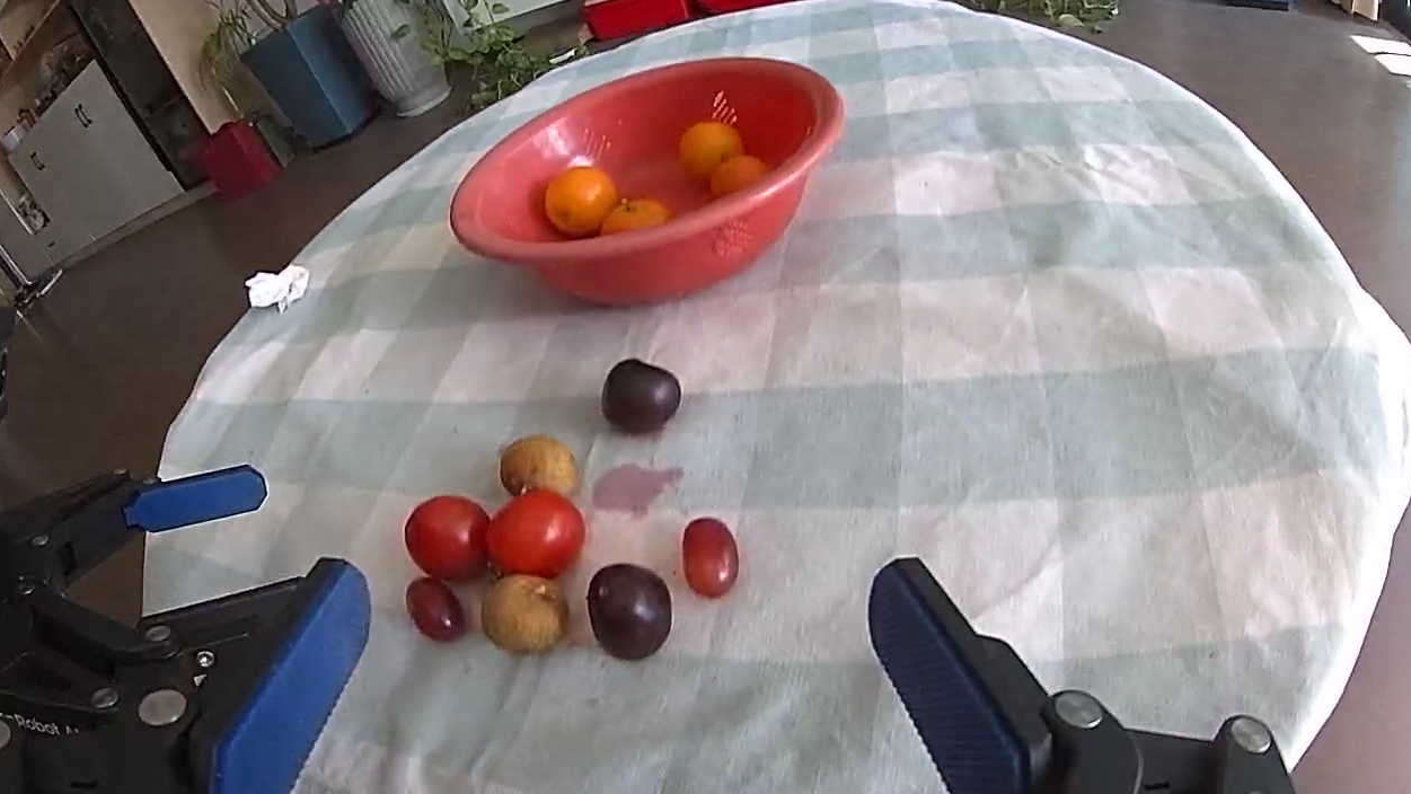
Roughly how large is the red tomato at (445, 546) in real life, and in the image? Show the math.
Actual size ≈ 3.1 cm
Endpoints: (445, 580), (447, 495)
Size in pixels = √((447 - 445)² + (580 - 495)²) = 85 px
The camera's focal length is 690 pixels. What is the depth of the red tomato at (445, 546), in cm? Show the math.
Depth = focal length · actual size / size in pixels = 690 · 3.1 / 85 = 25.2 cm
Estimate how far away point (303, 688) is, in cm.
8.4
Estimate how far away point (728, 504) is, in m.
0.233
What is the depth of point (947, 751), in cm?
7.7
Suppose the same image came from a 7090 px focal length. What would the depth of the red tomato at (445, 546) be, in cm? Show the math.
Depth = focal length · actual size / size in pixels = 7090 · 3.1 / 85 = 258.6 cm
